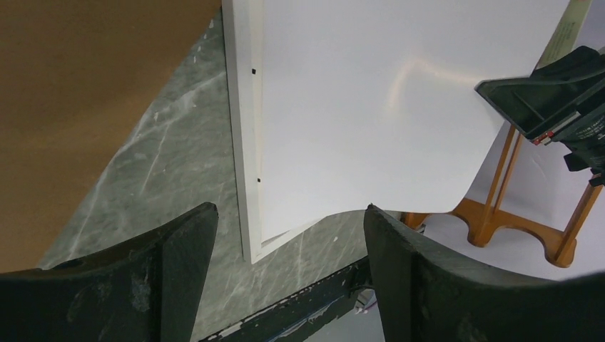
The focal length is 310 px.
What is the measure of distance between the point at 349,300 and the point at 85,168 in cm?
55.4

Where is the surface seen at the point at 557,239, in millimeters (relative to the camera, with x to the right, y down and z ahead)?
(531, 139, 631)

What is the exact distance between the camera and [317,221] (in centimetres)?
41.7

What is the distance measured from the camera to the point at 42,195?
0.627 ft

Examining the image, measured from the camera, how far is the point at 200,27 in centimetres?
22.9

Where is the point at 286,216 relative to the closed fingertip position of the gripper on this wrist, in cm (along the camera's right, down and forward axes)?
(-1.2, 3.5, 22.4)

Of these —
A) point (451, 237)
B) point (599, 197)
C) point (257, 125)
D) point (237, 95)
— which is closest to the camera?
point (237, 95)

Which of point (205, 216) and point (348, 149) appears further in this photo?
point (348, 149)

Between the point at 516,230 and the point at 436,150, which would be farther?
the point at 516,230

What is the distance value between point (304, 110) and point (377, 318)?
705 millimetres

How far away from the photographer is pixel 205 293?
0.325m

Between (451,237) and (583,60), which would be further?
(451,237)

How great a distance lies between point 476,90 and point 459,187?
0.446 ft

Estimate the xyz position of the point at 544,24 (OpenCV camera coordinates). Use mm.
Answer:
(246, -151, 309)

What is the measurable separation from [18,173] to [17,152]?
0.013 m

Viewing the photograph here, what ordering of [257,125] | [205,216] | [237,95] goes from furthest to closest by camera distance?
[257,125]
[237,95]
[205,216]

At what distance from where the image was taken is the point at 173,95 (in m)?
0.232

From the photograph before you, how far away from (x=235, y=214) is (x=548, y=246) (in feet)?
2.157

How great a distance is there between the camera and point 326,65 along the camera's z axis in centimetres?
31.4

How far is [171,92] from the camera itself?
9.06 inches

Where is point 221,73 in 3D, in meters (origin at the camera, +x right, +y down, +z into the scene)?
(-0.067, -0.083, 0.256)

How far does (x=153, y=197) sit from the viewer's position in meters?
0.247

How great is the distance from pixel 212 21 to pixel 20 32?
0.386 ft

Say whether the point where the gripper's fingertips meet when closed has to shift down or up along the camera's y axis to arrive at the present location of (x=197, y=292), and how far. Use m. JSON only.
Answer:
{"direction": "down", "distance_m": 0.030}

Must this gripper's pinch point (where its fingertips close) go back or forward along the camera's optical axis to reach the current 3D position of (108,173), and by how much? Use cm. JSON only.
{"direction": "forward", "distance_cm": 6.6}

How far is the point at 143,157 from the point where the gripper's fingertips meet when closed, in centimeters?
14.3

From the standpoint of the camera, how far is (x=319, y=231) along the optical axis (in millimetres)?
460
